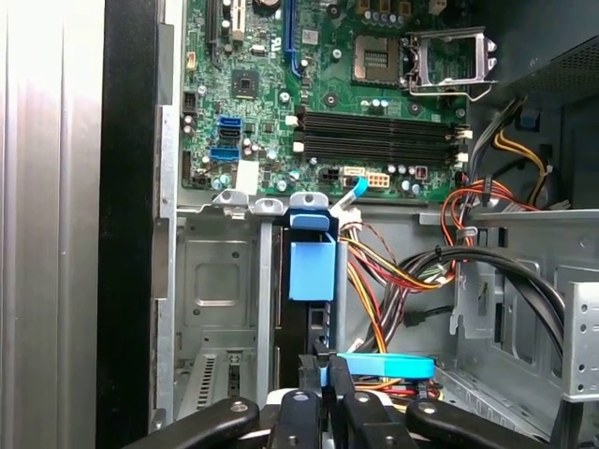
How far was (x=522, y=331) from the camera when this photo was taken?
0.315 metres

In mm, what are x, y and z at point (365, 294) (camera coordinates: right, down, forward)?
(45, 44, 253)

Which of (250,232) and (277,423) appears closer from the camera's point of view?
(277,423)

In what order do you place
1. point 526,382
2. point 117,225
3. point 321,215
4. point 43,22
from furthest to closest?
point 43,22
point 526,382
point 321,215
point 117,225

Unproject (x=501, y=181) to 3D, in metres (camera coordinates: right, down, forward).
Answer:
(0.191, -0.046, 0.348)

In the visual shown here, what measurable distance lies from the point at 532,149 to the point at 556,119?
0.126 feet

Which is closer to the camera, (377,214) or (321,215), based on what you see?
(321,215)

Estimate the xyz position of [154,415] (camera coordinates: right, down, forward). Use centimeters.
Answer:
(-5.8, 7.4, 14.6)

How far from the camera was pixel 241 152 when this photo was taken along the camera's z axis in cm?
29.8

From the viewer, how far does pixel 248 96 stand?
298 mm

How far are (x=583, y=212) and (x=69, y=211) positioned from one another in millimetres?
361

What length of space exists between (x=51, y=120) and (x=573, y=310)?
377 mm

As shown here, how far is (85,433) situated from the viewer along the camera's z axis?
304 millimetres

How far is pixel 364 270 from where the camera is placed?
1.074 feet

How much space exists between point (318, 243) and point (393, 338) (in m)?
0.212

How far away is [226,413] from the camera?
0.101m

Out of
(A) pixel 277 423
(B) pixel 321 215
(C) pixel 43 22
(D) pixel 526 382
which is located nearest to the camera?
(A) pixel 277 423

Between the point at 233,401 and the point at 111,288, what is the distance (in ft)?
0.215

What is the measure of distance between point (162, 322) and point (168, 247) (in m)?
0.030

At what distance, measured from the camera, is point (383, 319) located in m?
0.265

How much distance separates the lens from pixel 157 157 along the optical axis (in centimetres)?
14.4

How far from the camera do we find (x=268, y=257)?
0.546ft

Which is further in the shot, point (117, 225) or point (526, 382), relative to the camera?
point (526, 382)
